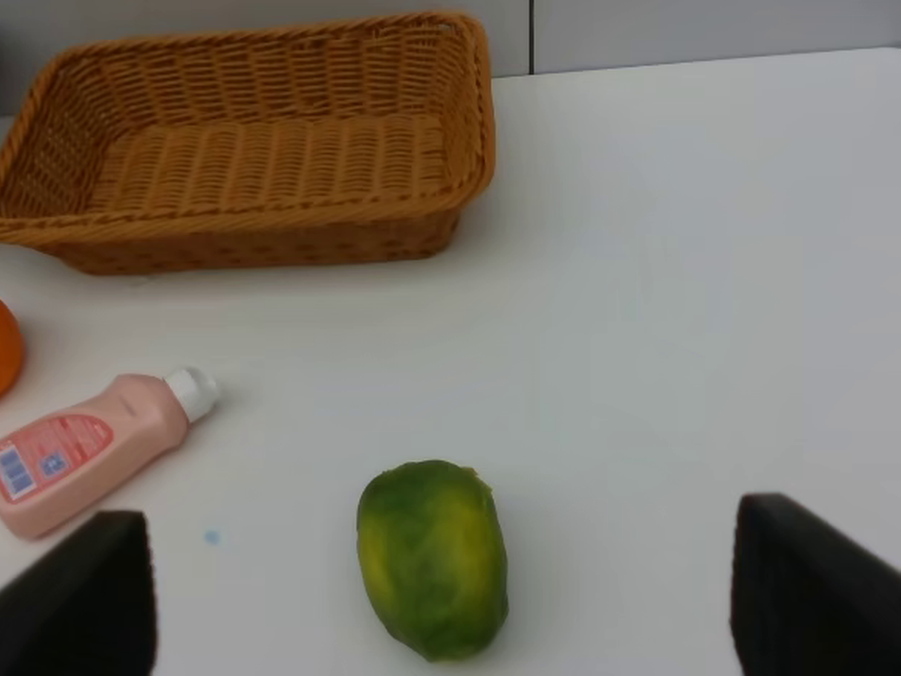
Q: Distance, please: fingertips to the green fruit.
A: 245 mm
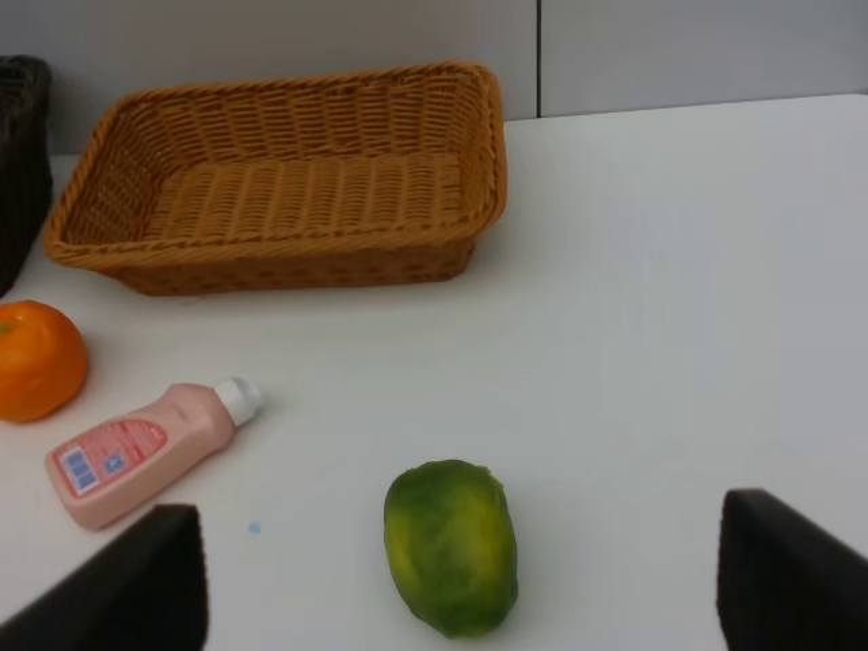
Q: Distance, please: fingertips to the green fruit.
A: 245 mm
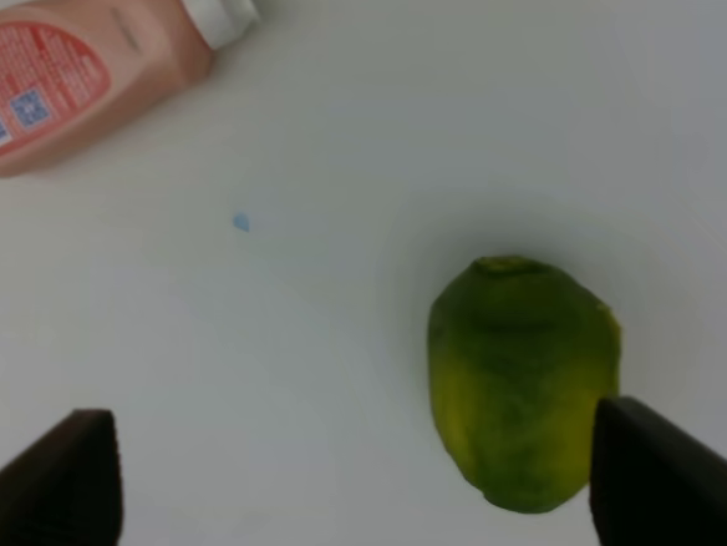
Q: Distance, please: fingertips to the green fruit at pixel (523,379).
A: 121 mm
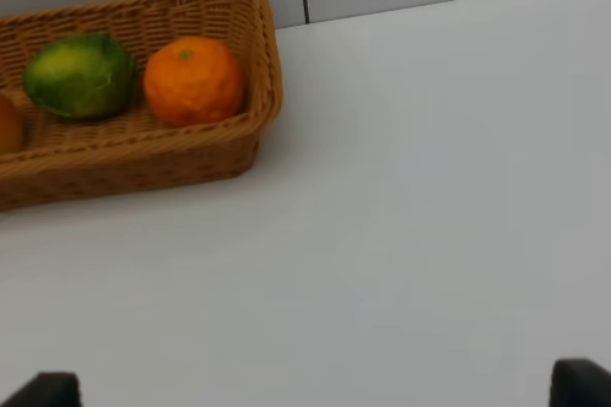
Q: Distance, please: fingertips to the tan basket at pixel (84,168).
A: 425 mm
